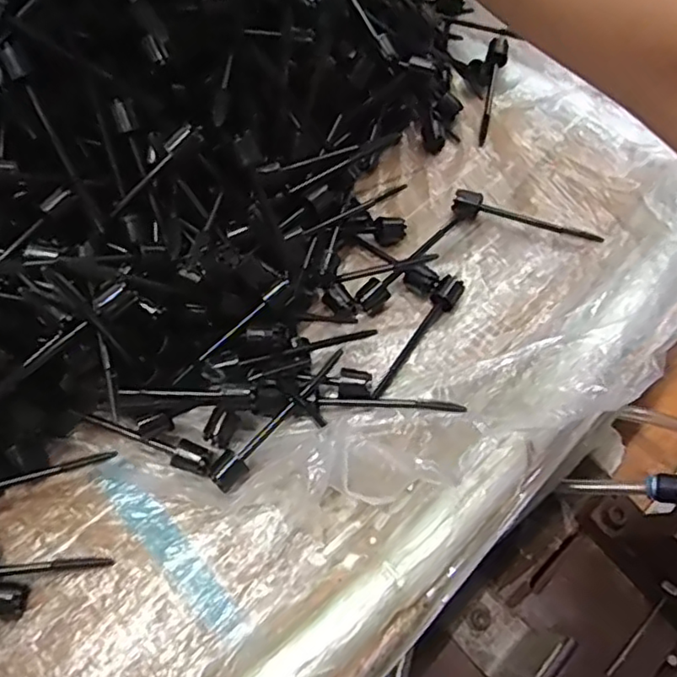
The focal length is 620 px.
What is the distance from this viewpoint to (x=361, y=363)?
12.87 inches

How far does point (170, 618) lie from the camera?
0.262 m

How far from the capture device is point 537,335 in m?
0.326

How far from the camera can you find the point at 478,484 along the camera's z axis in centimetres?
27.7

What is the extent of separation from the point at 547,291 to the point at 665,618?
0.206 metres

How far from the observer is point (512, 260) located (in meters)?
0.356

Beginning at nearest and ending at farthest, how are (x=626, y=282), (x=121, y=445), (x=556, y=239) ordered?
(x=121, y=445) → (x=626, y=282) → (x=556, y=239)

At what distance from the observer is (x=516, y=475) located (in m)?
0.285

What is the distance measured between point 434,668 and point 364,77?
33.2cm

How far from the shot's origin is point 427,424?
0.284 meters

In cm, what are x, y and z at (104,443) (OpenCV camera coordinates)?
(-11.2, 5.0, 29.5)

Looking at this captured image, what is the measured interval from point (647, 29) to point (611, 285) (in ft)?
0.525

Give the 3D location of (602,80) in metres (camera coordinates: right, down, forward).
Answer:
(0.095, -0.093, 0.225)

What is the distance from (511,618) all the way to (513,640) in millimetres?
11

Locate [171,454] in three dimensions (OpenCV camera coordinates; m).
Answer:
(-0.079, 0.055, 0.291)

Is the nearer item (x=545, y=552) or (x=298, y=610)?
(x=298, y=610)

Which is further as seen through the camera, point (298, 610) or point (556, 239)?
point (556, 239)

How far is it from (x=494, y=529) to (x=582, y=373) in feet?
0.279

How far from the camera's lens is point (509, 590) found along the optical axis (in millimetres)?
352

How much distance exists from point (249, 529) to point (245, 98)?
21.9 centimetres

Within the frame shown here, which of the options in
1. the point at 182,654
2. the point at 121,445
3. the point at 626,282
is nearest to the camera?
the point at 182,654

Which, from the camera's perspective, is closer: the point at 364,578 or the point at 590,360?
the point at 364,578

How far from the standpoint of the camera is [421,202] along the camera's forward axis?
15.14 inches
